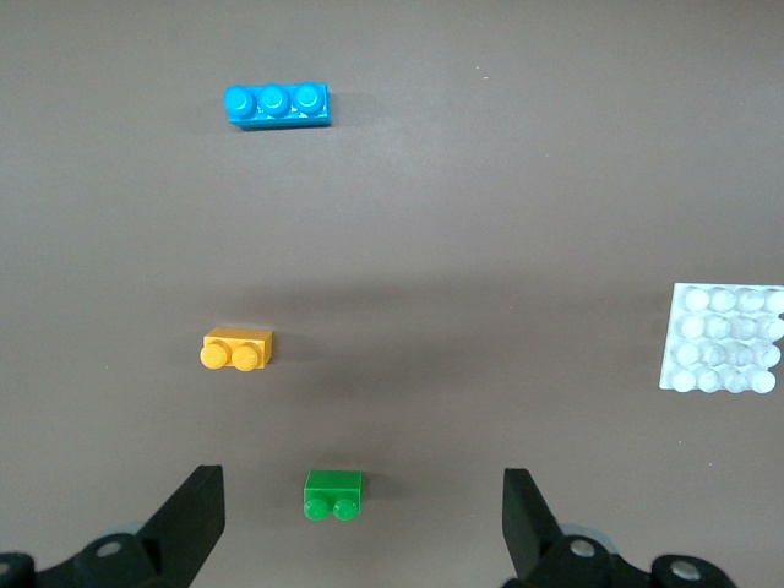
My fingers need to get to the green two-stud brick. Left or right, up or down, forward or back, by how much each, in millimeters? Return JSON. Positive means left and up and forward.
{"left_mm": 59, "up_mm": -185, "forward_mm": 348}

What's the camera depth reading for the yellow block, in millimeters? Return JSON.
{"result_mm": 477}

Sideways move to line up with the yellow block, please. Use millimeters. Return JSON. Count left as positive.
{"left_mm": 144}

